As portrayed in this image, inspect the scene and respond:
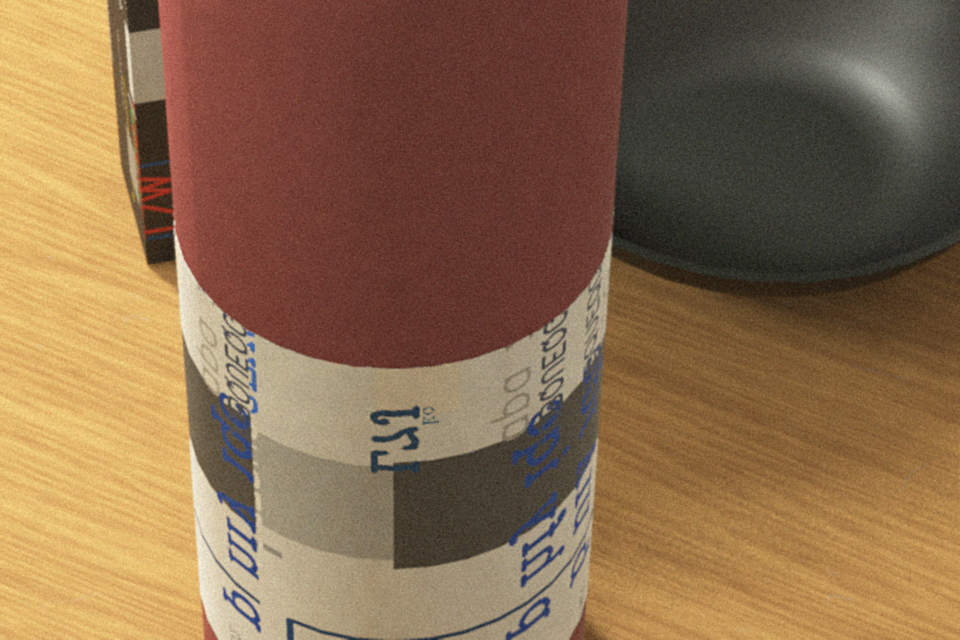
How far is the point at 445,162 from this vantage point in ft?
1.899

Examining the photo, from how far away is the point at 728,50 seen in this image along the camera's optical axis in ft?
2.960

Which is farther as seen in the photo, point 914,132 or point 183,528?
point 914,132

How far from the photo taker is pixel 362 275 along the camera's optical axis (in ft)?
1.965

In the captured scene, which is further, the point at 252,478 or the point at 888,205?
the point at 888,205

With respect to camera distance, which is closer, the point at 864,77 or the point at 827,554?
the point at 827,554

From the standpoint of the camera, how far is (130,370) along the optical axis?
32.46 inches

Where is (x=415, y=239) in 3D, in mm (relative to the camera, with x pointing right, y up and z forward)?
(-12, 15, 592)

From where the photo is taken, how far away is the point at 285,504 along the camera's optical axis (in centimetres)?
65.5

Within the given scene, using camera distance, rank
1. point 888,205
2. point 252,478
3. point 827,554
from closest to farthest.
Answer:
point 252,478 < point 827,554 < point 888,205

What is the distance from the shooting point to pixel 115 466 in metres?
0.802

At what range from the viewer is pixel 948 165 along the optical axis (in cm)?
86.4

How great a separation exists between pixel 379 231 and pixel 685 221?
0.279 meters

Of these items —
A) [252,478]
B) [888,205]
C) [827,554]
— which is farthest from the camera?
[888,205]

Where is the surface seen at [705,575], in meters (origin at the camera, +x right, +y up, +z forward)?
(0.055, -0.062, 0.782)

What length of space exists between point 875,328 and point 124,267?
0.197m

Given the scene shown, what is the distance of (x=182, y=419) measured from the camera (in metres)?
0.813

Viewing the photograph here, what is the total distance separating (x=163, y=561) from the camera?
0.782 m

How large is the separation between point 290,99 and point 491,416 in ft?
0.305

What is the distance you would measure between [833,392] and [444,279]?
24.4 centimetres

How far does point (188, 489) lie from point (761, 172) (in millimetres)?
185

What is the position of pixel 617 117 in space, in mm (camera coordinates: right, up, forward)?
(26, 39, 617)

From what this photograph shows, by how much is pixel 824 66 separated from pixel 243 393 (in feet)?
1.011
